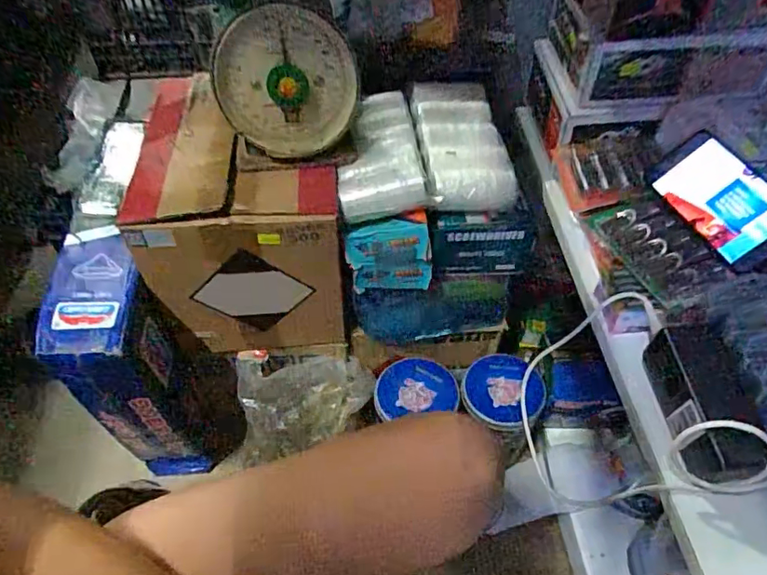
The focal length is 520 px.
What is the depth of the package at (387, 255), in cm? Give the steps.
Edges: (344, 254), (431, 254)
True span ≈ 9.8 cm
Span in pixels = 431 − 344 = 87 px
Distance from the camera = focal length × true span / span in pixels = 520 × 9.8 / 87 = 58.6 cm
